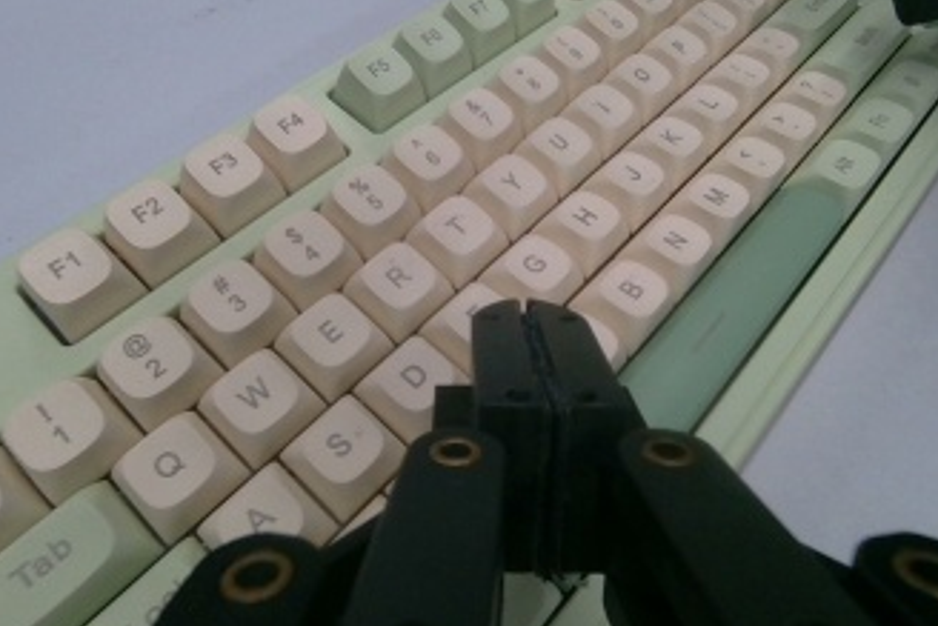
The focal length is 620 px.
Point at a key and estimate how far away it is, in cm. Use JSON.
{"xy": [81, 287], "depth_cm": 12.2}
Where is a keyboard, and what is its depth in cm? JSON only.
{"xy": [644, 150], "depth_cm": 16.0}
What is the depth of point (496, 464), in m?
0.069
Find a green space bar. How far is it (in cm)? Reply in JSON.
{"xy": [682, 367], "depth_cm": 12.8}
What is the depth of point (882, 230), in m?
0.158
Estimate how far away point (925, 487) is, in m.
0.145
